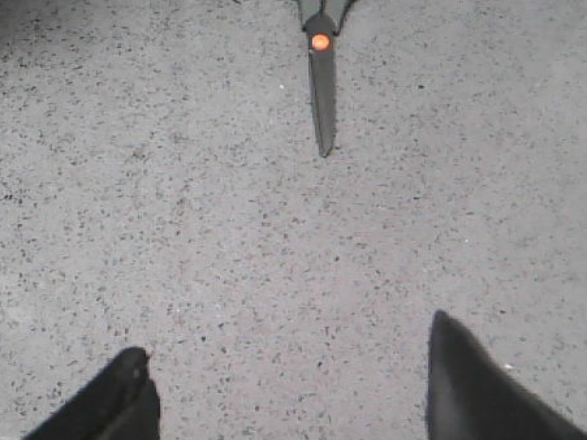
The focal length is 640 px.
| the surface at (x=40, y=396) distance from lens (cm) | 25.5 |
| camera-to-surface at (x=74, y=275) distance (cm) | 28.4 |
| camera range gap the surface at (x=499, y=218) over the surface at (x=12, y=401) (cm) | 8.1 |
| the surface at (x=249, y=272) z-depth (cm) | 29.7 |
